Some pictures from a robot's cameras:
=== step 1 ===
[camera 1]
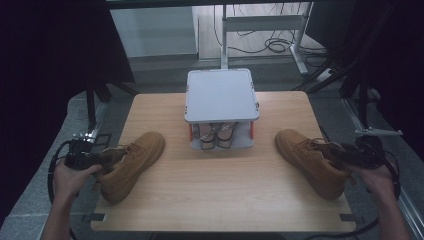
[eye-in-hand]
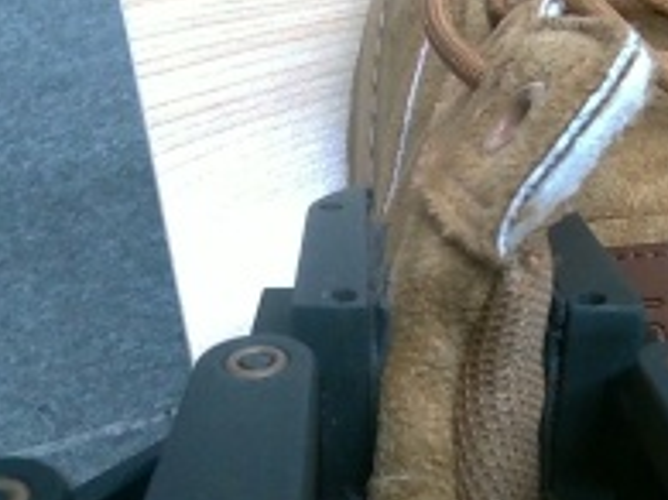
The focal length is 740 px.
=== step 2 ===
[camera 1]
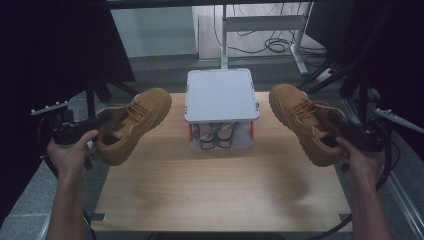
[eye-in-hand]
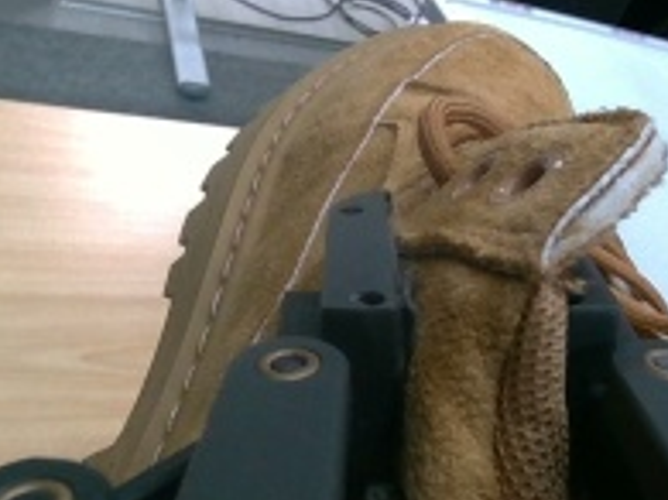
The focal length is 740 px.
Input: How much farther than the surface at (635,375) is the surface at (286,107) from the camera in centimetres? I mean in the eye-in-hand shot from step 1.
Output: 15.2 centimeters.
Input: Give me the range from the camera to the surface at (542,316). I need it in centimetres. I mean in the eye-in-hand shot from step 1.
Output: 8.4 centimeters.
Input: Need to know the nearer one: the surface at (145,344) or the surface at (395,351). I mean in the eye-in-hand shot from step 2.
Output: The surface at (395,351).
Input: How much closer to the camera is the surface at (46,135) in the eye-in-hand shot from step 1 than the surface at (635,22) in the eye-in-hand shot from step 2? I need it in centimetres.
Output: 88.6 centimeters.
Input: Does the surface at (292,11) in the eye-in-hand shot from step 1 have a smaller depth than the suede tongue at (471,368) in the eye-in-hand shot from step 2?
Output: No.
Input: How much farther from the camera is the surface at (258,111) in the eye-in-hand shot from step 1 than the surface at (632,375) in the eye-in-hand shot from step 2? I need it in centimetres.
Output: 15.3 centimeters.
